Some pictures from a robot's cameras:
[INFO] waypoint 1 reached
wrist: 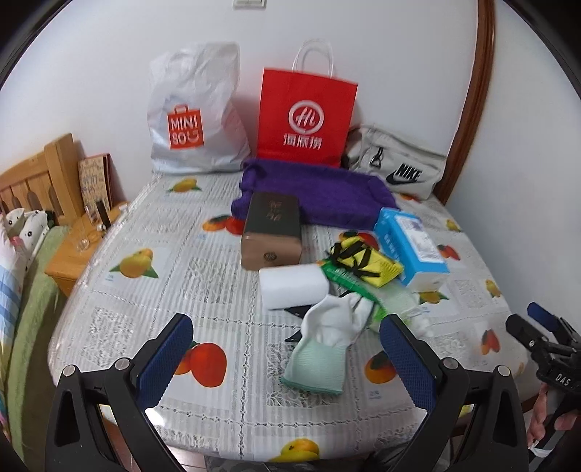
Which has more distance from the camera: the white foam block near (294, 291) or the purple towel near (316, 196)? the purple towel
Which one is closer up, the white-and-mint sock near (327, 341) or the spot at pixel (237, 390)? the spot at pixel (237, 390)
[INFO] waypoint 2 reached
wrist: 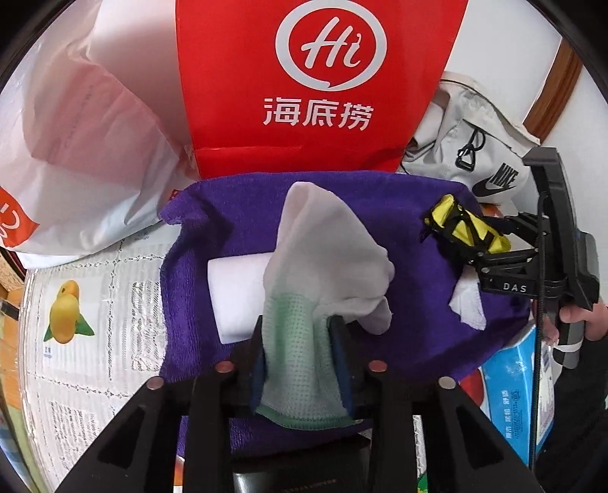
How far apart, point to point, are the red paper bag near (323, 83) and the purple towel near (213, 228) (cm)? 14.6 centimetres
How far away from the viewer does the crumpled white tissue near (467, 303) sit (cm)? 19.5 centimetres
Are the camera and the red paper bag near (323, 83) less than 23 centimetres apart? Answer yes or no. yes
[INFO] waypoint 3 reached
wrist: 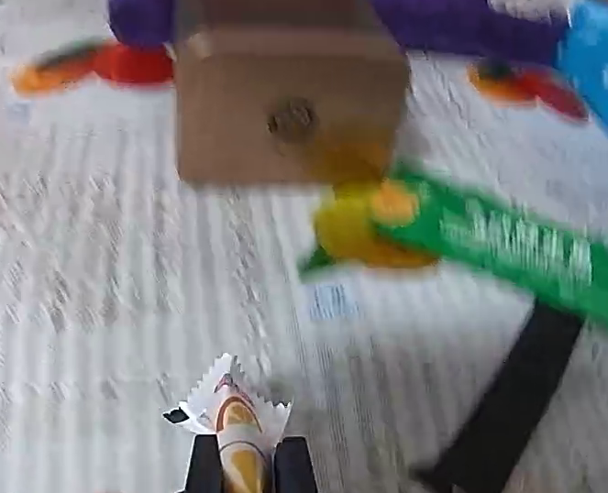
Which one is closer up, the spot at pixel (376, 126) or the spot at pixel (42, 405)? the spot at pixel (42, 405)
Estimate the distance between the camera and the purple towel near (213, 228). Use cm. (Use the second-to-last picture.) 17.4 centimetres
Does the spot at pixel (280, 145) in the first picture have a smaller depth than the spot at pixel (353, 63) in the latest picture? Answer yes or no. no
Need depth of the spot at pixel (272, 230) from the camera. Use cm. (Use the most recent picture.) 20.1 centimetres
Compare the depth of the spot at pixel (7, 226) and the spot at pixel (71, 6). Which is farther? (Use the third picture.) the spot at pixel (71, 6)
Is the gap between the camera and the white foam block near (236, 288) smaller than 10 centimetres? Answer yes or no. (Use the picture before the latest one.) no
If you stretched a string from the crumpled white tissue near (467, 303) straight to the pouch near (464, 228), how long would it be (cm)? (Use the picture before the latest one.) 7.9 centimetres
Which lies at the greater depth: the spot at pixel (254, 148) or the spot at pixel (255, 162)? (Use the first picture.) the spot at pixel (254, 148)
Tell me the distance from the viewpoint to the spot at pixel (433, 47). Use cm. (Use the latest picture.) 31.5 centimetres
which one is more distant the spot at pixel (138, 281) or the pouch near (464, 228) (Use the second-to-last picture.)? the pouch near (464, 228)
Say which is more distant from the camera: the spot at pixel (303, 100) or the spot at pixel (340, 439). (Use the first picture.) the spot at pixel (303, 100)
